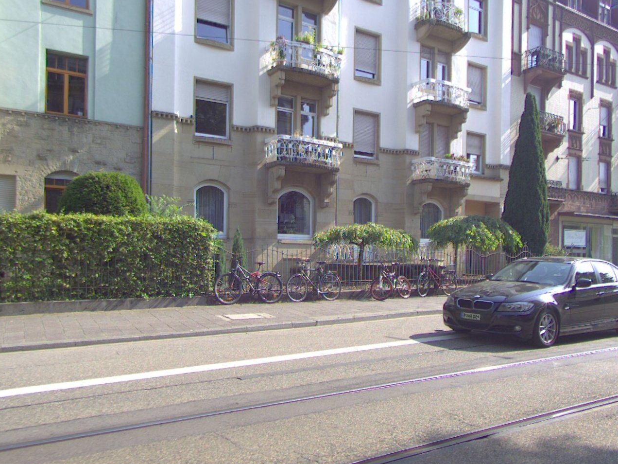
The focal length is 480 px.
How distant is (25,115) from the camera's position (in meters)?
14.2

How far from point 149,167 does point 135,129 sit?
52.1 inches

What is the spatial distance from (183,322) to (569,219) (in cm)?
2929

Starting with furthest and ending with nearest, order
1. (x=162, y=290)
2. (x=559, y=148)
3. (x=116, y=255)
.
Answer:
1. (x=559, y=148)
2. (x=162, y=290)
3. (x=116, y=255)

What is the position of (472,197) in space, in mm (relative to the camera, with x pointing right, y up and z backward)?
(8481, 1725, -25808)

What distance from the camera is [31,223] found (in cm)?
916

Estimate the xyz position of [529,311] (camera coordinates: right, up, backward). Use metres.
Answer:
(3.57, -1.24, -8.10)

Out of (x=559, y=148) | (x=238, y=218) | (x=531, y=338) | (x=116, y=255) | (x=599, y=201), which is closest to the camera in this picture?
(x=531, y=338)

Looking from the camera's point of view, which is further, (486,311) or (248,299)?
(248,299)

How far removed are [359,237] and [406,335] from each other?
374 inches

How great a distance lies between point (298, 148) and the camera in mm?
19446

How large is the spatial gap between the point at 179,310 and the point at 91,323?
6.74 ft

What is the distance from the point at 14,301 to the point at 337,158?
48.1 ft

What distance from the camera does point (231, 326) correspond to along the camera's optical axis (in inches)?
343

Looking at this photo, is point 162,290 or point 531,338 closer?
point 531,338

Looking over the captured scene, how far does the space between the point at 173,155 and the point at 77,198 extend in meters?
6.49

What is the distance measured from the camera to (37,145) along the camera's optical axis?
14.4 m

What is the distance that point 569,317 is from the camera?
27.5 ft

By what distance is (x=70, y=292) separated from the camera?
31.8 ft

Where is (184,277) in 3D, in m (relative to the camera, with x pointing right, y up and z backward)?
(-2.89, -1.02, -10.90)

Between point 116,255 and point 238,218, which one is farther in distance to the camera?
point 238,218

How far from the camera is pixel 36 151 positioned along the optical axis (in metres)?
14.4

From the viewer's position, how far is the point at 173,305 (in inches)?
404
